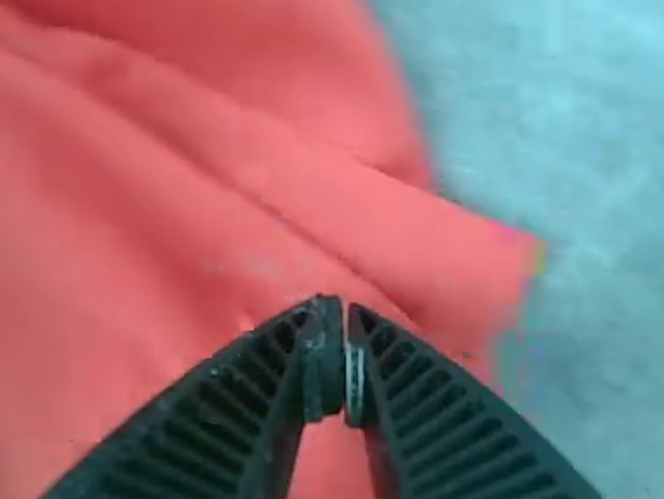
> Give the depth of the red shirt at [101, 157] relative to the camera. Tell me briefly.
0.151 metres from the camera.
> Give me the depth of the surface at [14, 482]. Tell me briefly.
0.160 metres, roughly.
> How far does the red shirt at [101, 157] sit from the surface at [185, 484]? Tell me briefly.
Close to 0.079 metres.
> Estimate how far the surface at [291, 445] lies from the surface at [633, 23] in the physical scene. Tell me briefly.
About 0.118 metres.
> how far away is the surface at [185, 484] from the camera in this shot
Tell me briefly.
It's roughly 0.092 metres from the lens.
